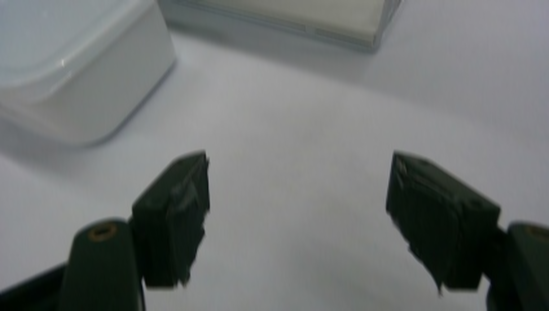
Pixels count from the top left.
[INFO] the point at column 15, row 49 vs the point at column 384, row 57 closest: point at column 15, row 49
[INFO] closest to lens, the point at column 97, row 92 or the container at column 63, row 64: container at column 63, row 64
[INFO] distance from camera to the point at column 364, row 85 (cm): 21
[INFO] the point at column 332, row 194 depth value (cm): 17
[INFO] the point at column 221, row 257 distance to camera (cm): 15
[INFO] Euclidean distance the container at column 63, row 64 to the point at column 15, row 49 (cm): 4
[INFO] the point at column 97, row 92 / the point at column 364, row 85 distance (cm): 18
